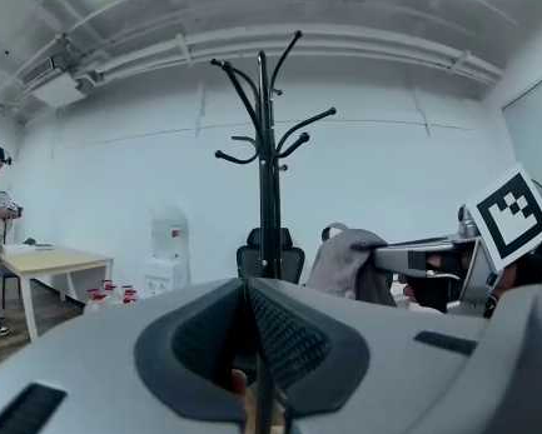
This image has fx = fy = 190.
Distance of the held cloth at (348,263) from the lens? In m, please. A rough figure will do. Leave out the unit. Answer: 0.2
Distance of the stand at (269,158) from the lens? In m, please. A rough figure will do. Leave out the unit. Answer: 0.5
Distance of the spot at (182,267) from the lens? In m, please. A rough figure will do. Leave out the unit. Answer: 1.6
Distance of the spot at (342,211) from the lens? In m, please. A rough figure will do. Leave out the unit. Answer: 1.7
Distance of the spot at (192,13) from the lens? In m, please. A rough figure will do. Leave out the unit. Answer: 1.2
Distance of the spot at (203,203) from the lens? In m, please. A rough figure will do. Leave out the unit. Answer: 1.7
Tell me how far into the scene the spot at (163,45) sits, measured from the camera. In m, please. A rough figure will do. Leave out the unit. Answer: 1.2
